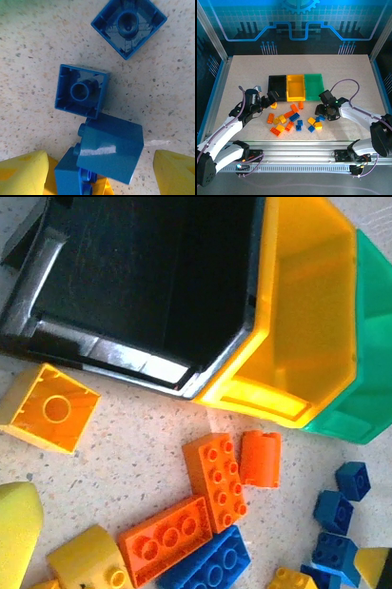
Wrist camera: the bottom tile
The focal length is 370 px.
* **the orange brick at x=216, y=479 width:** 35 mm
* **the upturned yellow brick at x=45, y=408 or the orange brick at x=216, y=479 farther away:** The orange brick
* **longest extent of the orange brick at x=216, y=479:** 66 mm
